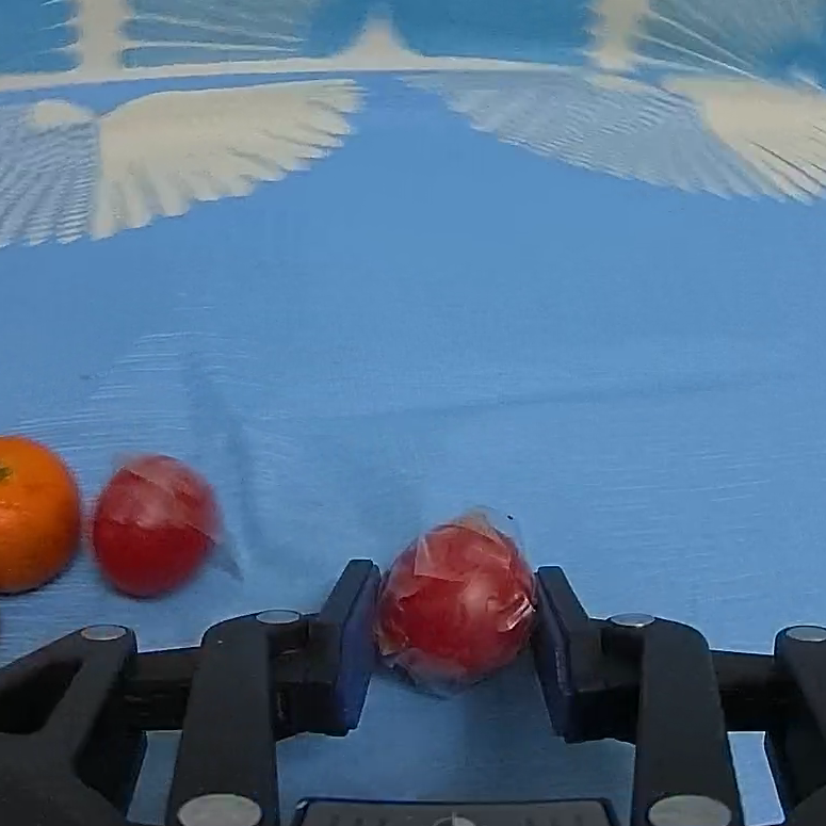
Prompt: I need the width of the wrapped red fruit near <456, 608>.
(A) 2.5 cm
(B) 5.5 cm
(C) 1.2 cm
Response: A

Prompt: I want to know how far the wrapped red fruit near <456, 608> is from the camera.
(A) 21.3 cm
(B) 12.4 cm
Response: B

